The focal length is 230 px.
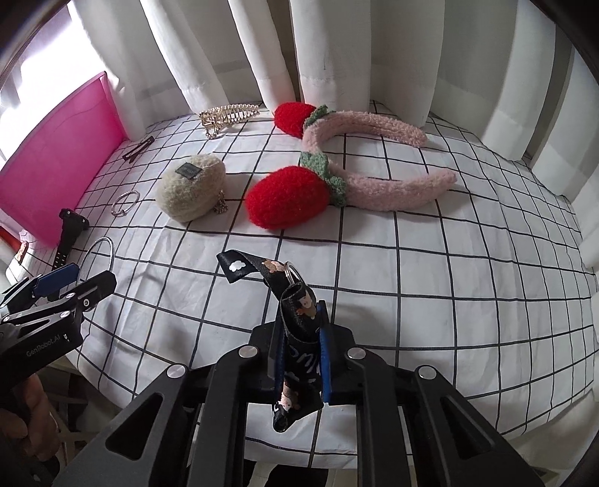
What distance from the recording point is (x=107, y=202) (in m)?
0.248

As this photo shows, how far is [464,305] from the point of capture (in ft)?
0.471

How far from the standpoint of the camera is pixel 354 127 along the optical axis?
24.4cm

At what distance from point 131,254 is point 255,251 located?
141mm

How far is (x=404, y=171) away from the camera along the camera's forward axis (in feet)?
0.710

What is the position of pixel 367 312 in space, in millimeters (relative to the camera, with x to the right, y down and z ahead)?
(46, 39, 151)

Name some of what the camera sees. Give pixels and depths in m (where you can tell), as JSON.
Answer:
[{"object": "pink strawberry headband", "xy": [359, 161], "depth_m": 0.227}, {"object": "key ring", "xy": [295, 311]}]

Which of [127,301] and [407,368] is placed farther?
[127,301]

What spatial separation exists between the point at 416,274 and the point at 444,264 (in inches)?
1.19

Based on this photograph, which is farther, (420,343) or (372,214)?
(372,214)

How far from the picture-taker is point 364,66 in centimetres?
19.7

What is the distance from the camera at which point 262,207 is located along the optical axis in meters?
0.167

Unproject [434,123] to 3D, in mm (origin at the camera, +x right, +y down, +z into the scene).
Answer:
(206, -206, 269)

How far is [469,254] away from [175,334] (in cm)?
25.3

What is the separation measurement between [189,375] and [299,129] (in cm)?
25.5

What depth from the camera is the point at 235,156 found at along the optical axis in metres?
0.251

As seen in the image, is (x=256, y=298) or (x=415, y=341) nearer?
(x=415, y=341)

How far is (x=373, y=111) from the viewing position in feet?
0.935
